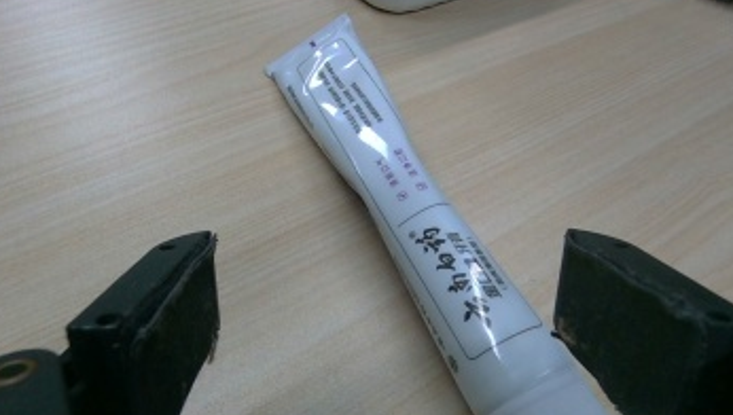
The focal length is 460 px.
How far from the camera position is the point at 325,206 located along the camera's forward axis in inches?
6.85

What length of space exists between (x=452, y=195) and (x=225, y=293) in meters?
0.093

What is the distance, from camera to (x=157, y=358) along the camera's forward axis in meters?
0.068

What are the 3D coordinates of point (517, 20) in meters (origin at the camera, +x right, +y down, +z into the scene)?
(0.089, -0.111, 0.277)

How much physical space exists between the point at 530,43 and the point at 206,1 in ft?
0.604

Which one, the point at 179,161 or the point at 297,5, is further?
the point at 297,5

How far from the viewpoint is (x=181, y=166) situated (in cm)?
17.9

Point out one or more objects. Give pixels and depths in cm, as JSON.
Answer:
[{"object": "glossy white toothpaste tube", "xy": [412, 231], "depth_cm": 13.6}]

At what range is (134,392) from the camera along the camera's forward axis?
6.1 centimetres

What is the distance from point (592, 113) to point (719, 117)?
0.069m

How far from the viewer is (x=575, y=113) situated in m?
0.226

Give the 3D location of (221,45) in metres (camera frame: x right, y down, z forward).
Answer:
(-0.074, -0.083, 0.234)

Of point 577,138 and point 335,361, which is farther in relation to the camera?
point 577,138

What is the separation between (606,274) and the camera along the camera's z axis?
0.264ft

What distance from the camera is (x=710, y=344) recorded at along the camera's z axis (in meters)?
0.061

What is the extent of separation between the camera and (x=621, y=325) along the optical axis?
77 millimetres

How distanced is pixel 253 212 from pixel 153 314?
0.336 feet

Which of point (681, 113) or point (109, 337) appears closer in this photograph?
point (109, 337)
